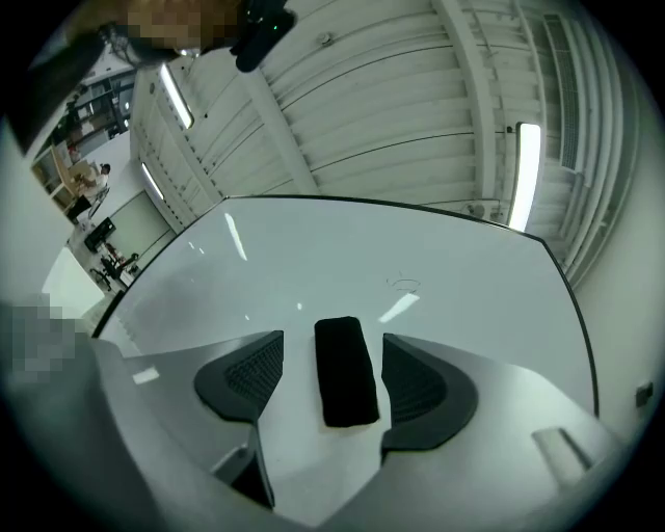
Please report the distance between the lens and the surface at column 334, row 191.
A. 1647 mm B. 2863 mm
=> A
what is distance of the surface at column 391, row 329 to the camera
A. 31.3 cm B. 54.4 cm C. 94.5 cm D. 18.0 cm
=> D
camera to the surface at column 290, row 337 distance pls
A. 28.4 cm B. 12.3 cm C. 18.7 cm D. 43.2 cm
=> C
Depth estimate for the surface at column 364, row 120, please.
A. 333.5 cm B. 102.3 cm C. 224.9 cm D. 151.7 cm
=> B
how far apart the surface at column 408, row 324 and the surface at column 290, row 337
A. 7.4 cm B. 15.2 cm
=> B
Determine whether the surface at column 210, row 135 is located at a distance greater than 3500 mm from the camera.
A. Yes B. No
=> B
